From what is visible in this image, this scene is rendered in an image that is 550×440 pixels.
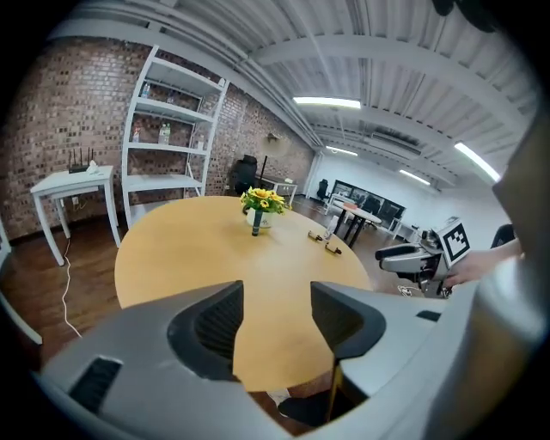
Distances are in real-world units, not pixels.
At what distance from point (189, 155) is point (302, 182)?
5.220 metres

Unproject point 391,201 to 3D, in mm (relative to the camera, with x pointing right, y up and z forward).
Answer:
(4942, 620, 4608)

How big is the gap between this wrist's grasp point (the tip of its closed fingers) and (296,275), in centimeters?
30.9

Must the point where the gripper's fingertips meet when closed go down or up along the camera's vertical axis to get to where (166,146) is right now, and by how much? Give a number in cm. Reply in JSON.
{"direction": "up", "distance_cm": 77.6}

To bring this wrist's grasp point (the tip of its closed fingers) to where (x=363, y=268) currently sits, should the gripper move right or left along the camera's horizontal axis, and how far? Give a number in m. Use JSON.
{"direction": "right", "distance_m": 0.375}

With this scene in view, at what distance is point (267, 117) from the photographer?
2.727 metres

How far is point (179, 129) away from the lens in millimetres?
1430

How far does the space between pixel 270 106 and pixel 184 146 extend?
2.232 m

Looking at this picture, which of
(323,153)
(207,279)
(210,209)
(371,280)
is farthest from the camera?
(323,153)

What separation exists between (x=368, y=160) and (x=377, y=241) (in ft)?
11.851

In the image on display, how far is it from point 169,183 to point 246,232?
1.422 m

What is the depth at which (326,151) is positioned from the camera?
219.25 inches

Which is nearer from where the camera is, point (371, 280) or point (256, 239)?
point (256, 239)

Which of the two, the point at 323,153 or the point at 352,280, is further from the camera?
the point at 323,153

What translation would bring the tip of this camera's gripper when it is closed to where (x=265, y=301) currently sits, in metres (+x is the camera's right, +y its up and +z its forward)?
(-0.039, -0.149, 0.164)

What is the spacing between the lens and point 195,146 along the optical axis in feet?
5.813

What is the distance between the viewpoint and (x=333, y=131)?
376.0cm

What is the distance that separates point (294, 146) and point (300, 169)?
1.274 metres

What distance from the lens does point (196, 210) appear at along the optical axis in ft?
1.908

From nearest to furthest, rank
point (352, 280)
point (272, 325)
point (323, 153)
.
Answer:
point (272, 325)
point (352, 280)
point (323, 153)

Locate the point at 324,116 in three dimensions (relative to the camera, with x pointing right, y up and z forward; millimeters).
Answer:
(1378, 2977, 3211)

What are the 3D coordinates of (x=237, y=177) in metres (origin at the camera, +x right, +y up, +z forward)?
(-0.806, 0.760, 2.455)

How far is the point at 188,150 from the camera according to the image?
4.013ft

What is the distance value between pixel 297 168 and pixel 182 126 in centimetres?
432.8

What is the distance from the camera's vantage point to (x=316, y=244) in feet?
1.983

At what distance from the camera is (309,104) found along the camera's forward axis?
2.569 meters

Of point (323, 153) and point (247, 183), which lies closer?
point (247, 183)
